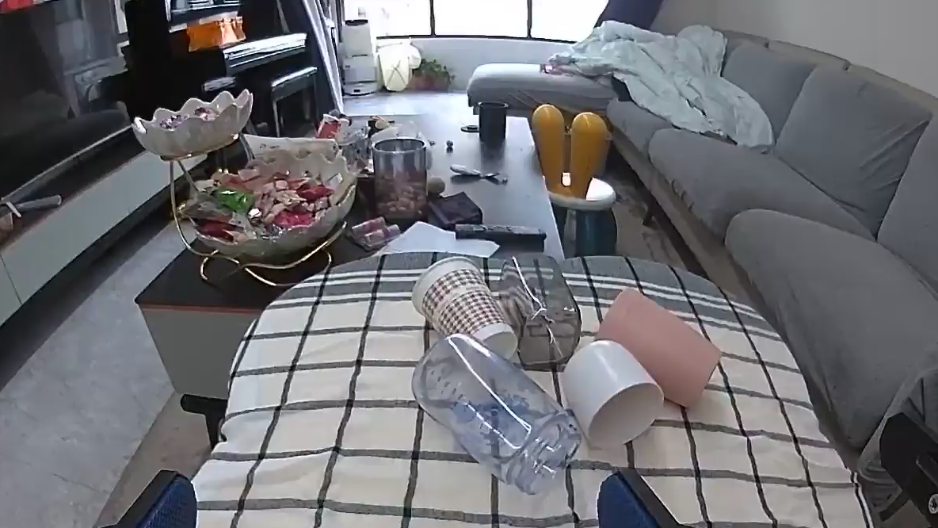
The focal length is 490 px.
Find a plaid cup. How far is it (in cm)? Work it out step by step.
Location: (467, 306)
Edges: (436, 330), (494, 295)
Size in pixels = sqrt((494 - 436)**2 + (330 - 295)**2) = 68 px
Actual size ~ 6.0 cm
Depth = focal length * actual size / size in pixels = 490 * 6.0 / 68 = 43.2 cm
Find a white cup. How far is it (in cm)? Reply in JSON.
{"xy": [613, 389], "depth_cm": 31.7}
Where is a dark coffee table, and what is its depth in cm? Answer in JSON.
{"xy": [514, 171], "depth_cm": 110.7}
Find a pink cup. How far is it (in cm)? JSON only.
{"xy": [665, 346], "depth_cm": 36.1}
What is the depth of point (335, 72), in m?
3.125
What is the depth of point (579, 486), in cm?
32.7
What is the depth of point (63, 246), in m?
1.378
